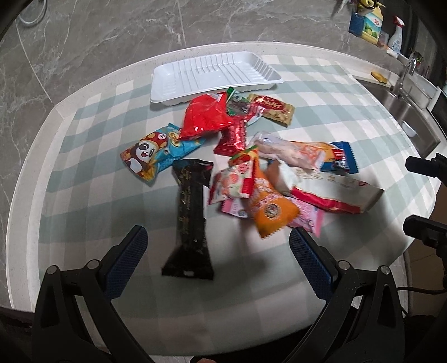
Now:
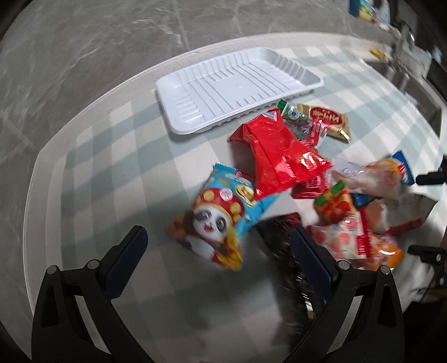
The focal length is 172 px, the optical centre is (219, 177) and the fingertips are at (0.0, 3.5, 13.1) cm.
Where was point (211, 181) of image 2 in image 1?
[158, 130]
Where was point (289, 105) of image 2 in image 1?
[236, 91]
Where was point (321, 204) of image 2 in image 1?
[233, 159]
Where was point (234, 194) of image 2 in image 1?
[166, 136]
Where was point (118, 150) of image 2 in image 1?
[114, 111]
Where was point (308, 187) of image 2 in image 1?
[225, 144]
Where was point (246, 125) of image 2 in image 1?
[194, 99]
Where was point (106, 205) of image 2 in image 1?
[94, 145]
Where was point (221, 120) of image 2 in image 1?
[184, 96]
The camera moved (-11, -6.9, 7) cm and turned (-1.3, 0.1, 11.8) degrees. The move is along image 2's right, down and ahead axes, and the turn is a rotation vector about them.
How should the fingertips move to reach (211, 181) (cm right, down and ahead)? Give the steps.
Same point in image 1: (158, 130)
Lens distortion: too large to triangulate
Estimated depth ≈ 20.0 cm
Right of the camera = (x − centre x) × depth / focal length = (211 − 219) × 20.0 / 172 = -0.9 cm
Down from the camera = (y − centre y) × depth / focal length = (181 − 177) × 20.0 / 172 = 0.5 cm
From the fingertips = (right, down, depth) − fingertips = (-0.9, 0.5, 20.0) − (0.0, 3.5, 13.1) = (-0.9, -3.0, 6.9) cm
Would closing now pinch that exact spot? no
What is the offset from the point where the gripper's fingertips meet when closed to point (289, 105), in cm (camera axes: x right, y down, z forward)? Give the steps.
Same point in image 1: (236, 91)
Lens distortion: too large to triangulate
Estimated depth ≈ 23.4 cm
Right of the camera ≈ 10.8 cm
Down from the camera ≈ -11.3 cm
From the fingertips = (right, down, depth) − fingertips = (10.8, -11.3, 23.4) − (0.0, 3.5, 13.1) = (10.8, -14.8, 10.3) cm
Would closing now pinch that exact spot? no
